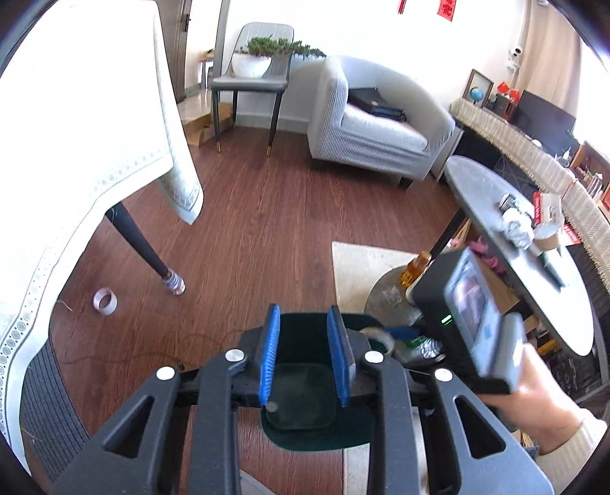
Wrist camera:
**Does the gap between the lens and the spot at pixel (432, 216) exceed 270 centimeters? Return a boolean.**
false

**depth of the spot at pixel (368, 135)
Reply in plain English.**
100.7 centimeters.

**dist the spot at pixel (127, 216) to the spot at pixel (421, 299)? Reply in plain English.**
~51.2 centimeters

**Does the spot at pixel (127, 216) fall at a range of less than 81 centimeters from the camera? Return a boolean.**
true

**closer to camera: the spot at pixel (291, 124) or the spot at pixel (420, 110)? Reply in plain English.**
Should be the spot at pixel (420, 110).

**How far is the spot at pixel (189, 297) from where the picture was taken? Reply in plain English.**
It's about 63.9 centimeters away.

**Quick one: depth of the spot at pixel (421, 299)? Reply in plain English.**
It's 13.8 centimeters away.

